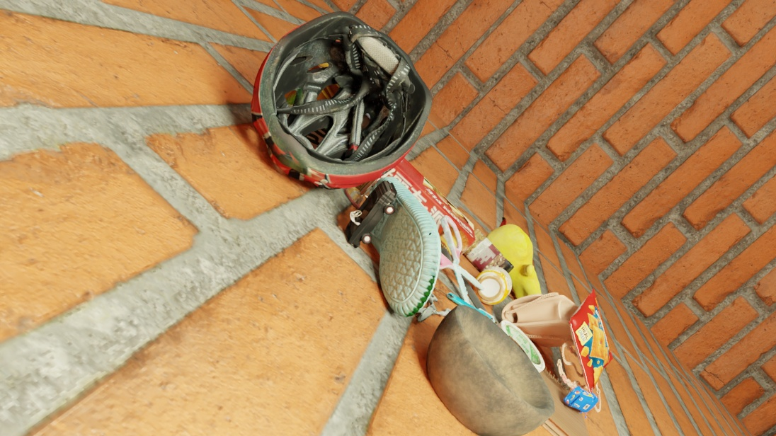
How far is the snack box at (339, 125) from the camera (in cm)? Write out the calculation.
Edges: (332, 63), (332, 188)
Actual span ≈ 19.5 cm
Apparent span = 188 - 63 = 125 px
Focal length ≈ 650 px
Distance = focal length * actual span / apparent span = 650 * 19.5 / 125 = 101.4 cm
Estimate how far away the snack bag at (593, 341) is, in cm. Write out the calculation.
Edges: (592, 290), (593, 391)
Actual span ≈ 16.4 cm
Apparent span = sqrt((593 - 592)^2 + (391 - 290)^2) = 101 px
Distance = focal length * actual span / apparent span = 650 * 16.4 / 101 = 105.5 cm
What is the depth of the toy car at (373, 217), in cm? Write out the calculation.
Edges: (394, 185), (347, 242)
Actual span ≈ 9.4 cm
Apparent span = sqrt((394 - 347)^2 + (242 - 185)^2) = 74 px
Distance = focal length * actual span / apparent span = 650 * 9.4 / 74 = 82.6 cm
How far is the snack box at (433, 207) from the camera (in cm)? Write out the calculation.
Edges: (396, 163), (470, 246)
Actual span ≈ 20.3 cm
Apparent span = sqrt((470 - 396)^2 + (246 - 163)^2) = 111 px
Distance = focal length * actual span / apparent span = 650 * 20.3 / 111 = 118.9 cm
